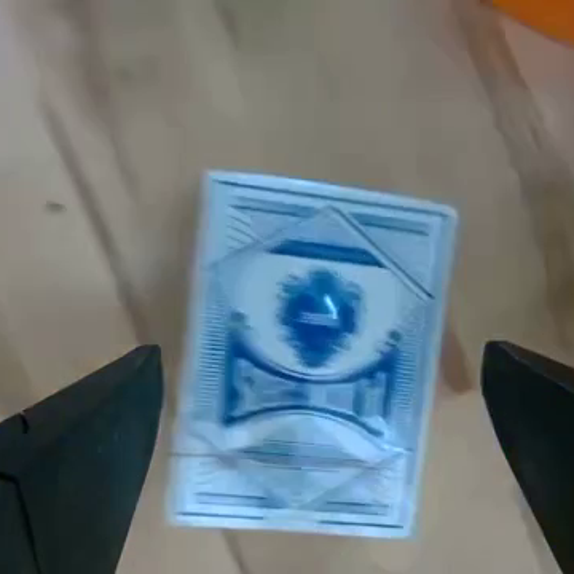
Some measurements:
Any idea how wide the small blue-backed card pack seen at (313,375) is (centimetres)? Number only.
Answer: 6.4
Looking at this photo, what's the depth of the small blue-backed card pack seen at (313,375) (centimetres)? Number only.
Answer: 13.0
